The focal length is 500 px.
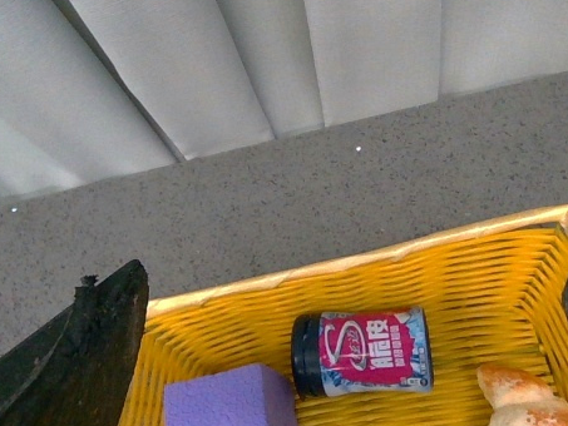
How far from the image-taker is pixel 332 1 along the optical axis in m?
0.29

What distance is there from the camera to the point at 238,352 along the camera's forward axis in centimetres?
33.4

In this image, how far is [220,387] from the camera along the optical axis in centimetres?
27.0

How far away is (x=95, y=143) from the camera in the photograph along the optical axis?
0.41m

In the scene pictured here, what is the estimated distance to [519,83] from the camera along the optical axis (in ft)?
1.33

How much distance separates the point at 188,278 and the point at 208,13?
7.60 inches

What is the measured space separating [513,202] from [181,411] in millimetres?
263

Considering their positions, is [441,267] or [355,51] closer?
[441,267]

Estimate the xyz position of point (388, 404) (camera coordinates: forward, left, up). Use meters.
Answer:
(0.303, -0.063, -0.115)

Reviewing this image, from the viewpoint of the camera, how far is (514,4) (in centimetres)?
34.1

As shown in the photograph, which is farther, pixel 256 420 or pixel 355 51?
pixel 355 51

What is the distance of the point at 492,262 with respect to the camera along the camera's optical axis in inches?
11.68

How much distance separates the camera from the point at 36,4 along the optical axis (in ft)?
0.95

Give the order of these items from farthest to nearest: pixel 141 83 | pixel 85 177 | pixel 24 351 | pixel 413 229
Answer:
pixel 85 177
pixel 413 229
pixel 141 83
pixel 24 351

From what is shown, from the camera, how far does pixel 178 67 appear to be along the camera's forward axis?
32.8 centimetres

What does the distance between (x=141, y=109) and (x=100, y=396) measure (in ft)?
1.10

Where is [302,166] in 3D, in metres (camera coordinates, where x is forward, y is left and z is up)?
(0.412, -0.016, 0.039)

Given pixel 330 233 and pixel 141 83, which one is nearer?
pixel 141 83

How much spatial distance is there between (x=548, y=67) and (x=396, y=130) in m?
0.14

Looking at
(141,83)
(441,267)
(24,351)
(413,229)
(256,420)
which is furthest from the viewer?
(413,229)

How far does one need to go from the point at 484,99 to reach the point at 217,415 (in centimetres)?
31.7

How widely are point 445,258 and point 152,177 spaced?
0.26m

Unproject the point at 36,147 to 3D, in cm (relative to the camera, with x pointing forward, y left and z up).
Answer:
(41.7, 20.3, 5.5)
